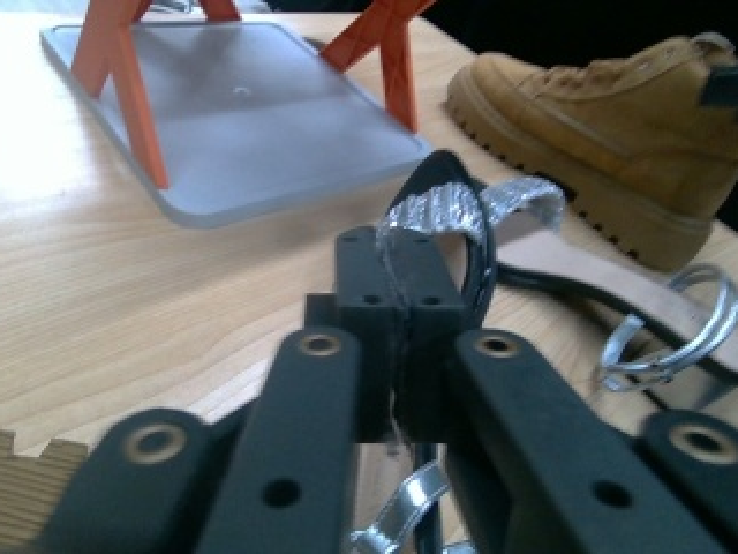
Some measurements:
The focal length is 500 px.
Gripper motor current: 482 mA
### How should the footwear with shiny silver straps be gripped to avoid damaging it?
Gently, without pulling the straps

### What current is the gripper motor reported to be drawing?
482 mA

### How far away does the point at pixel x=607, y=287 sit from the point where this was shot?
333 mm

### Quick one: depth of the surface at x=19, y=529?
105 mm

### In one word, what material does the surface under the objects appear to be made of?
Wood

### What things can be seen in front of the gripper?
Tan boot, silver-strapped footwear, grey tray-like object with orange legs

